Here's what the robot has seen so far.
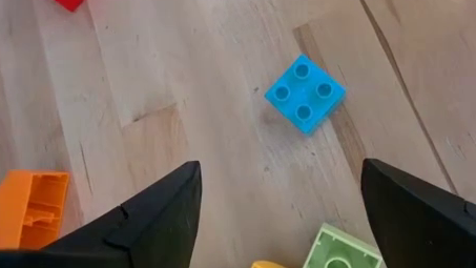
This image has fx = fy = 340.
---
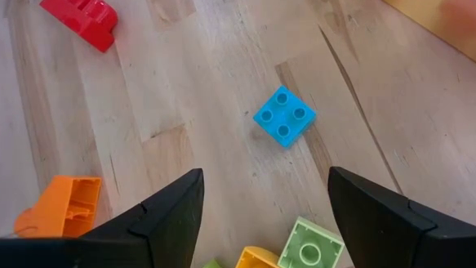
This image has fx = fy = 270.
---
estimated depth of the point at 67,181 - 21.6 cm.
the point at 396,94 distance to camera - 18.4 cm.
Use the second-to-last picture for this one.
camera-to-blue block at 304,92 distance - 18.2 cm.
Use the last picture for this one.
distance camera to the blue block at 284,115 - 18.4 cm.
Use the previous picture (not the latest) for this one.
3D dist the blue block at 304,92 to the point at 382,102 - 4.6 cm.
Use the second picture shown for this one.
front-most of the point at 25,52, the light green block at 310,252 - The light green block at 310,252.
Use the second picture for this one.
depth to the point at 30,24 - 30.4 cm.
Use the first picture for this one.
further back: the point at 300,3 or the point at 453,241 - The point at 300,3.
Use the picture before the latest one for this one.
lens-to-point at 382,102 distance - 18.9 cm.
